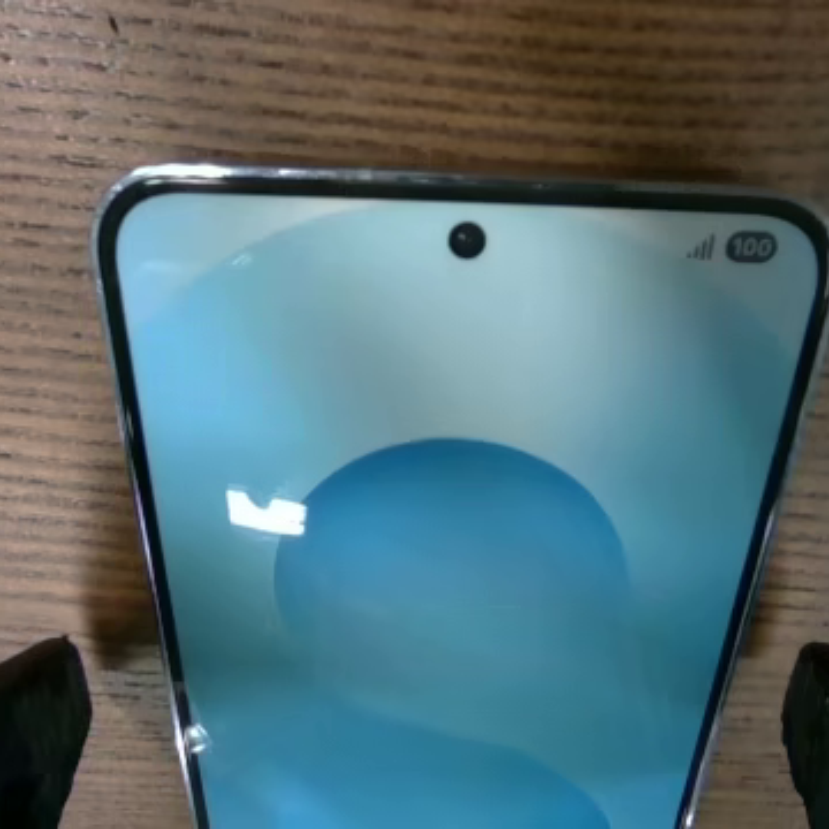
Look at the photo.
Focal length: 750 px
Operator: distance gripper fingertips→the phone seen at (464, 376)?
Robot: 1.7 in
